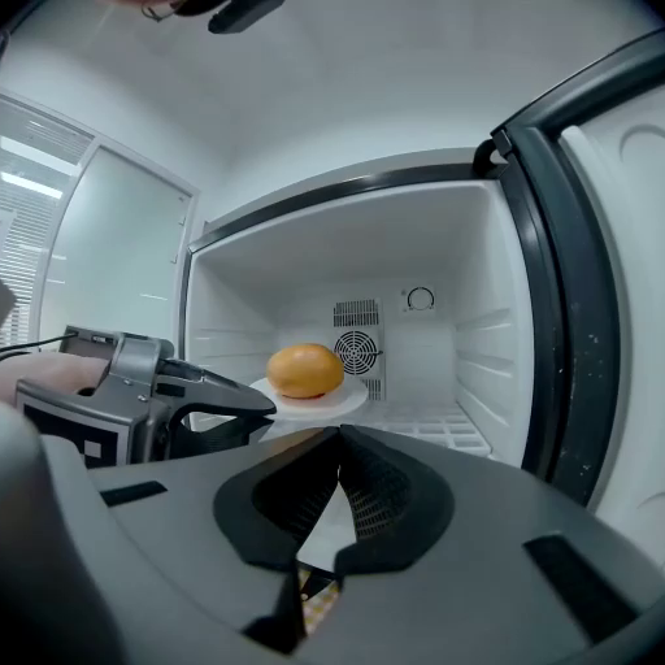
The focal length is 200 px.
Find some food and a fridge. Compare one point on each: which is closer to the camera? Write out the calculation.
Food: pixel (301, 370), depth ≈ 20.1 cm
Fridge: pixel (509, 311), depth ≈ 12.6 cm
Compare the depths: 12.6 < 20.1
Closer: fridge
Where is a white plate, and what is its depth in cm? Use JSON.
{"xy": [351, 394], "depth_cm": 23.3}
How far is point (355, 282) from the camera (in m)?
0.365
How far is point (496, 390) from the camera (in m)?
0.147
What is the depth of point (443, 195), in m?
0.142
